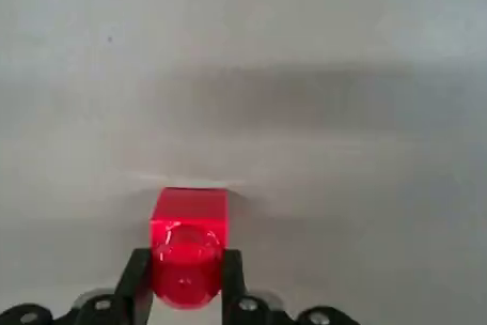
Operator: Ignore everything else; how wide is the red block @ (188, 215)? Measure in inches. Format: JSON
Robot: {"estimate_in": 1.0}
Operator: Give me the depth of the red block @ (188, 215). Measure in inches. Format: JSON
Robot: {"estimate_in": 6.3}
